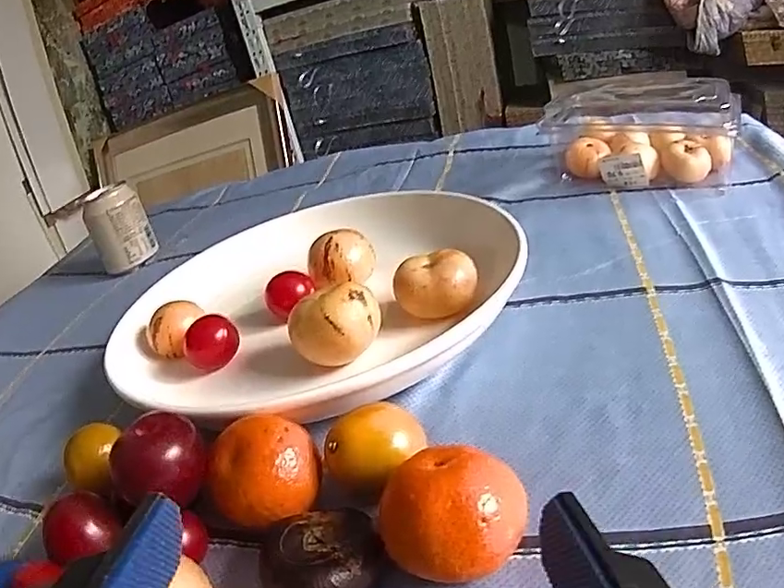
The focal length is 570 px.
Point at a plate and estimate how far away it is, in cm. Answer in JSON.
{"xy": [226, 279], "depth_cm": 41.4}
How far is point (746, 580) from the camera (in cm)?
14.1
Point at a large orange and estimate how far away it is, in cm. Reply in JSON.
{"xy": [452, 512], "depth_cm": 16.1}
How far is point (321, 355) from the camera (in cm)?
27.7
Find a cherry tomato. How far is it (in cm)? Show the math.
Pixel: (211, 342)
Edge pixels: (189, 363), (231, 322)
Apparent span = √((231 - 189)² + (363 - 322)²) = 59 px
Physical span ≈ 3.3 cm
Distance from the camera = focal length × physical span / apparent span = 570 × 3.3 / 59 = 31.9 cm
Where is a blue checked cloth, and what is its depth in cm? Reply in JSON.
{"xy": [765, 391], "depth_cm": 20.0}
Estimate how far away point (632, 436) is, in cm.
21.0
